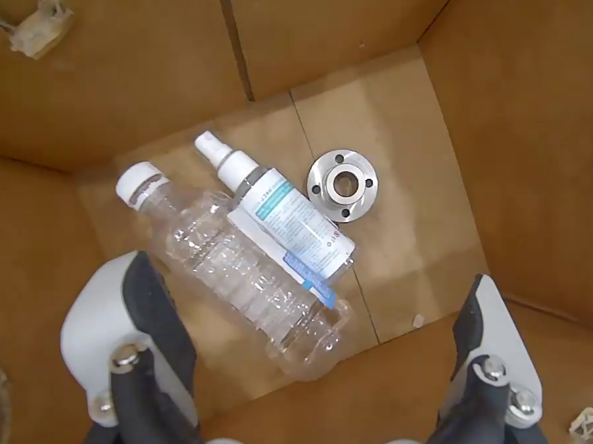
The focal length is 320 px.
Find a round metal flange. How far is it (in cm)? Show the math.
Position in the image: (342, 184)
Edge pixels: (317, 159), (369, 210)
Size in the image = √((369 - 317)² + (210 - 159)²) = 73 px
Physical size ≈ 5.6 cm
Distance from the camera = focal length · physical size / size in the image = 320 · 5.6 / 73 = 24.5 cm
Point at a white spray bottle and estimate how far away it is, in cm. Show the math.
Position in the image: (280, 216)
Edge pixels: (201, 134), (344, 269)
Size in the image = √((344 - 201)² + (269 - 134)²) = 197 px
Physical size ≈ 14.3 cm
Distance from the camera = focal length · physical size / size in the image = 320 · 14.3 / 197 = 23.2 cm
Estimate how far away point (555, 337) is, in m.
0.194
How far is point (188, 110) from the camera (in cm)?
20.4
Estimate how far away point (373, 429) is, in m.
0.178
